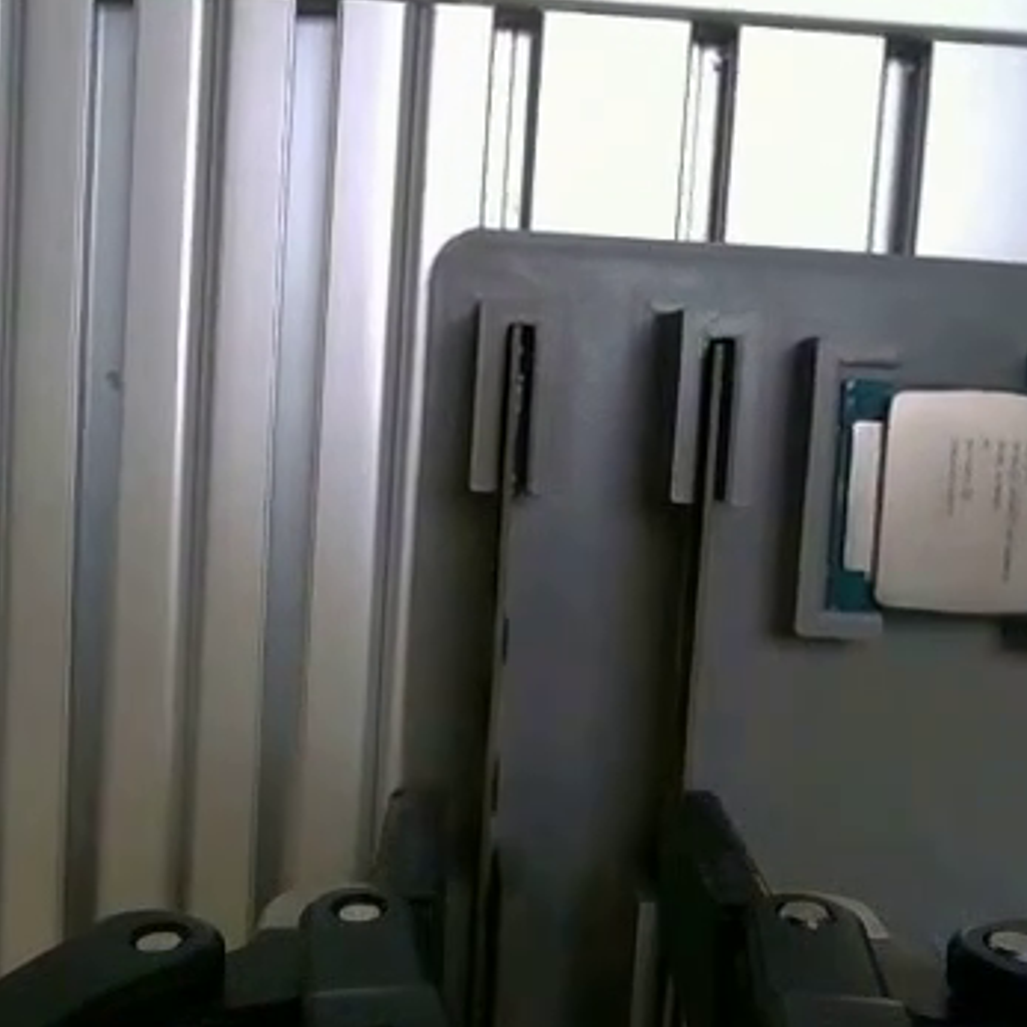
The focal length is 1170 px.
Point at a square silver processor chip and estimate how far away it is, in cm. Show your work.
Location: (978, 463)
Endpoints: (969, 614), (985, 392)
Size in the image = √((985 − 969)² + (614 − 392)²) = 223 px
Actual size ≈ 4.2 cm
Depth = focal length × actual size ÷ size in the image = 1170 × 4.2 ÷ 223 = 22.0 cm
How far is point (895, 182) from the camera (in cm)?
23.8
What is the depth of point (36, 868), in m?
0.24
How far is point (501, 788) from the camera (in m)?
0.24
